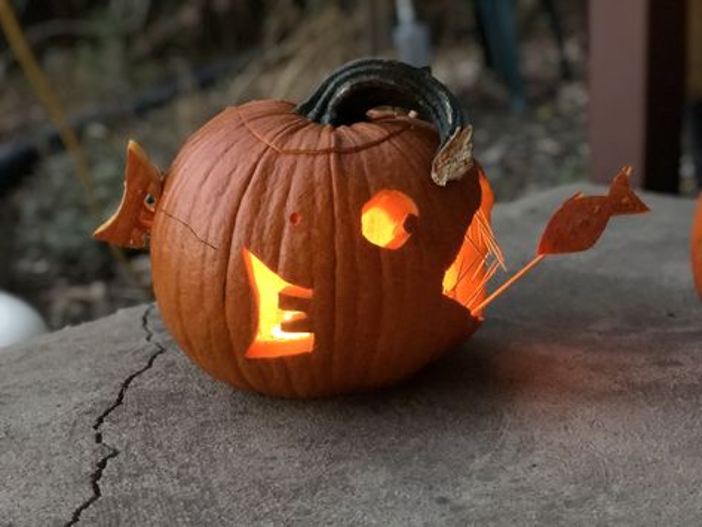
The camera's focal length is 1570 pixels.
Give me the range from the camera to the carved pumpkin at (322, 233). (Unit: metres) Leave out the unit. 1.124
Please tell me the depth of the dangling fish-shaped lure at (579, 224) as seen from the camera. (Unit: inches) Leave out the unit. 46.3
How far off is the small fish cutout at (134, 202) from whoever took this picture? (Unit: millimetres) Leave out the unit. 1194
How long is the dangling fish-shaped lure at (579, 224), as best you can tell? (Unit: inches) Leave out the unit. 5.8
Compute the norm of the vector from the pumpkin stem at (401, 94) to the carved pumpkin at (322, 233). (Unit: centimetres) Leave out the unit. 12.7
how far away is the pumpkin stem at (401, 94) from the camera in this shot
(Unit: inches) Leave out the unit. 45.9
